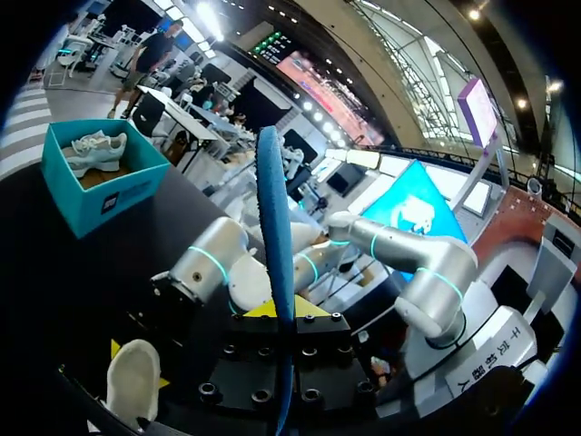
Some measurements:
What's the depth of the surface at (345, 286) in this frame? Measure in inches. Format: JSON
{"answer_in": 81}
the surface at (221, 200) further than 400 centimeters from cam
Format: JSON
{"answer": false}
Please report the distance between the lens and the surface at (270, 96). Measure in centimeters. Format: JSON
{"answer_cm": 556}
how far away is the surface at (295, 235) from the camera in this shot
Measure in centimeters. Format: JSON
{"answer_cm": 103}
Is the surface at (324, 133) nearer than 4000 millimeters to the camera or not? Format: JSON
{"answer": false}
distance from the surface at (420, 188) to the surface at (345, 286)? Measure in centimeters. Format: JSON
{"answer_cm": 140}
